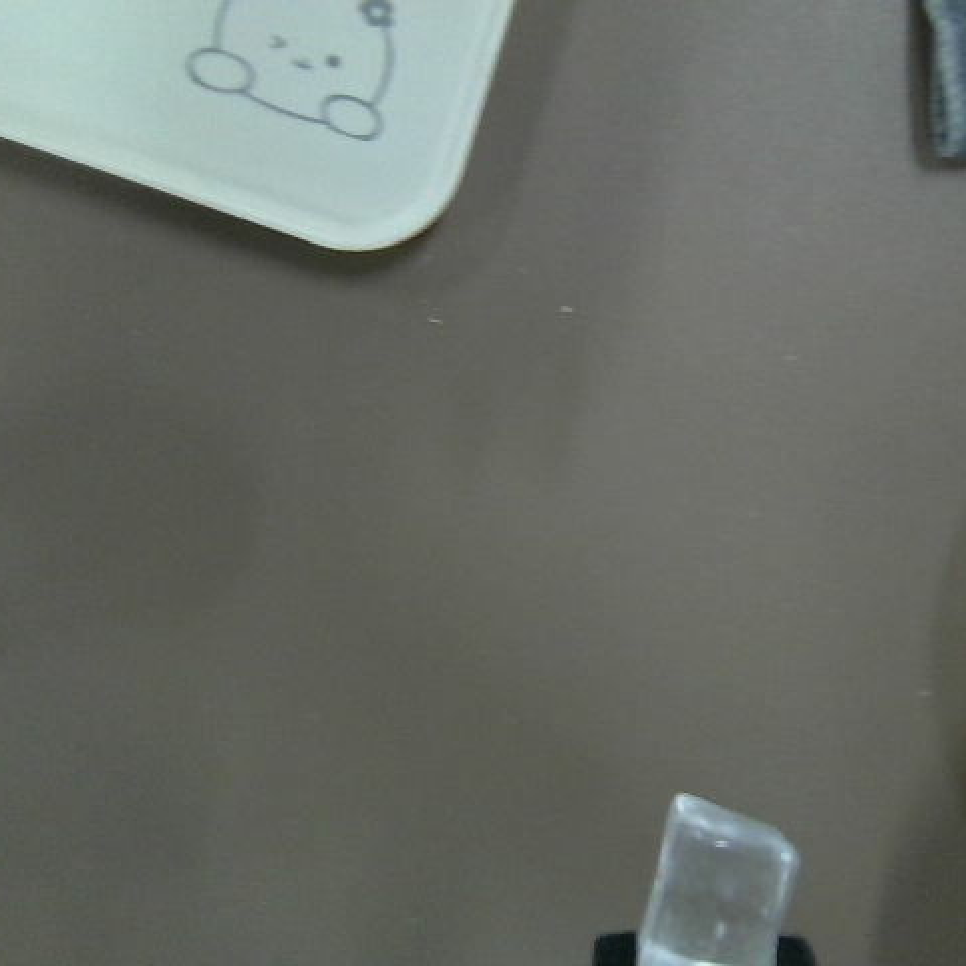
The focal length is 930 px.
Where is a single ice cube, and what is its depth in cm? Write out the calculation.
Location: (725, 886)
Opposite edges: (654, 877), (787, 909)
Size in the image = √((787 - 654)² + (909 - 877)²) = 137 px
True size ≈ 2.1 cm
Depth = focal length · true size / size in the image = 930 · 2.1 / 137 = 14.3 cm
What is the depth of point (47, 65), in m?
0.28
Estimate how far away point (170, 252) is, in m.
0.29
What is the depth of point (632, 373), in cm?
30.1
